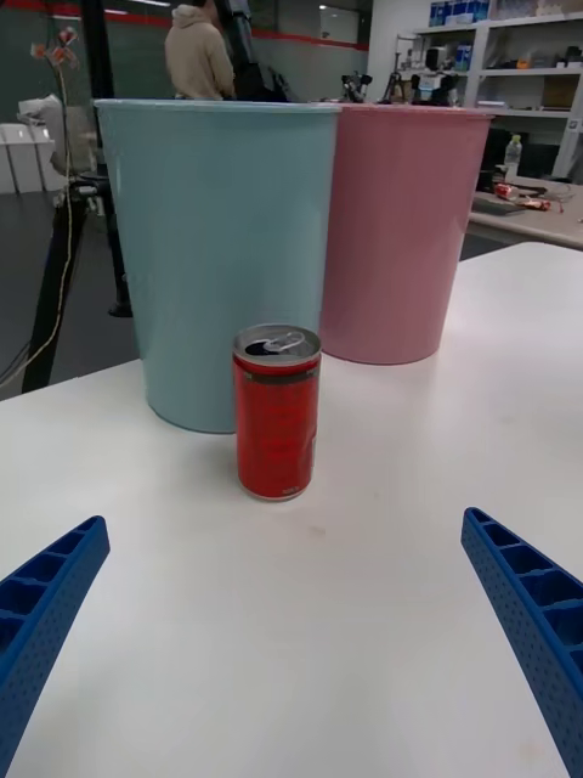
Before I do anything, I need to know how wide the can near 277,411 is. Give it in centimetres. Use a full sentence.
Answer: To grasp the can near 277,411, the gripper must open about 4.9cm.
How long is the can near 277,411 in reality? Give it in centimetres. Use a full sentence.
Answer: End to end, the can near 277,411 spans about 11.2cm.
Estimate how far the blue bin near 216,255 lies from the can near 277,411 in the physical scene. Give it in centimetres. Use a full sentence.
Answer: The Euclidean distance from the can near 277,411 to the blue bin near 216,255 measures 10.5cm.
